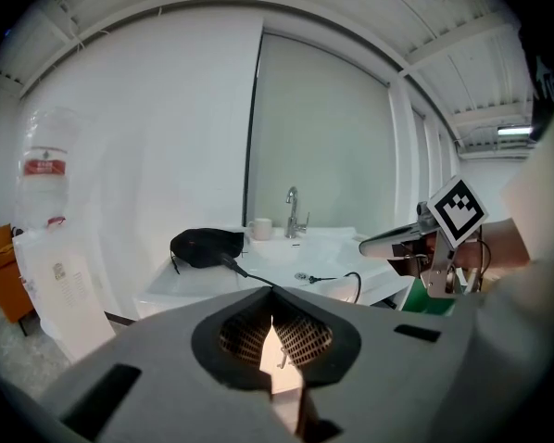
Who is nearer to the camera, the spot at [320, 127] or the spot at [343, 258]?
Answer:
spot at [343, 258]
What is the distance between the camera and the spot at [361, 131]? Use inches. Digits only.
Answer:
39.3
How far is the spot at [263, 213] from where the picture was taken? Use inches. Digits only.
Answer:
33.8
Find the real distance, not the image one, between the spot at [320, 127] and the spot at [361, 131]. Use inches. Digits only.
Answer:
17.8
